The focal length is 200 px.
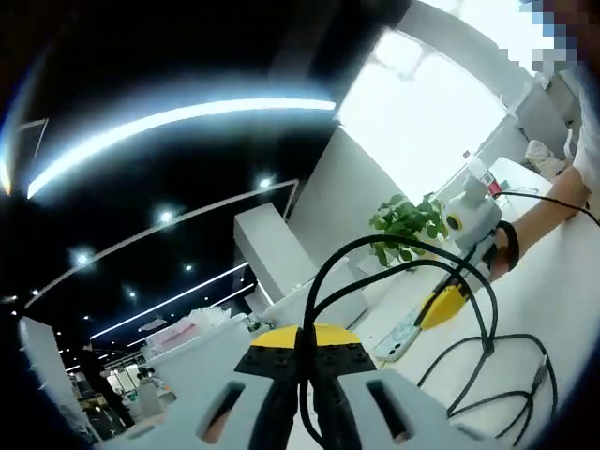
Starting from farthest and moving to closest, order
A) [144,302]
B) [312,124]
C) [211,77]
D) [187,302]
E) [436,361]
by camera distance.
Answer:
[187,302]
[144,302]
[312,124]
[211,77]
[436,361]

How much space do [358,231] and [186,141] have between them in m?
2.864

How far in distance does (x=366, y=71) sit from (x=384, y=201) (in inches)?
74.93

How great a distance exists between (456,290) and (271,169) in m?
3.210

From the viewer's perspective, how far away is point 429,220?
0.742 metres

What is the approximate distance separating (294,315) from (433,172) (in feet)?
7.455

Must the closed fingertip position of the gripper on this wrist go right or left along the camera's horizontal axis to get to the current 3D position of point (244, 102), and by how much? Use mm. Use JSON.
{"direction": "left", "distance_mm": 576}

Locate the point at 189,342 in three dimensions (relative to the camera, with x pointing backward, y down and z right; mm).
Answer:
(-468, 361, -371)

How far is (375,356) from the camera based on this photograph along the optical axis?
1.101 ft

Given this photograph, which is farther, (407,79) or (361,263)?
(407,79)

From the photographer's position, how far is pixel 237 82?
5.207 ft

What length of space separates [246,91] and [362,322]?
2352 mm

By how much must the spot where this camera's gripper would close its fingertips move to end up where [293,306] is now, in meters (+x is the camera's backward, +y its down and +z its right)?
(-0.519, 0.216, -0.042)

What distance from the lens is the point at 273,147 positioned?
2.757 m

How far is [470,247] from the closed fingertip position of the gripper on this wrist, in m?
0.233

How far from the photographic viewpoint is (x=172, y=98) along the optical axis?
1294mm

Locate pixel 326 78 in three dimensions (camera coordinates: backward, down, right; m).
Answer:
(-2.107, -2.035, 0.267)

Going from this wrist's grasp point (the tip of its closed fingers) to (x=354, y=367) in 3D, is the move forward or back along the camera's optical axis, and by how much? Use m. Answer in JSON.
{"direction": "back", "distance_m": 0.063}

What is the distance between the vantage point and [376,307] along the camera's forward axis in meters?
0.701

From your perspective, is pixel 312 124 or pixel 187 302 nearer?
pixel 312 124

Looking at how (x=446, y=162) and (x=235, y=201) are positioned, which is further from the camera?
(x=235, y=201)

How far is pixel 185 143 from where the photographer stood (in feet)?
6.017

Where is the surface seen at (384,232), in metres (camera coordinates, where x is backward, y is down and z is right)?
(-0.830, 0.016, 0.344)

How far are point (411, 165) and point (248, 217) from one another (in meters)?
2.615

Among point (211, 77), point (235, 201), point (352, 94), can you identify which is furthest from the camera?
point (235, 201)

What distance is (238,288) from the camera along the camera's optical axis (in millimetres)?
5450

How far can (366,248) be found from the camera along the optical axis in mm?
3171
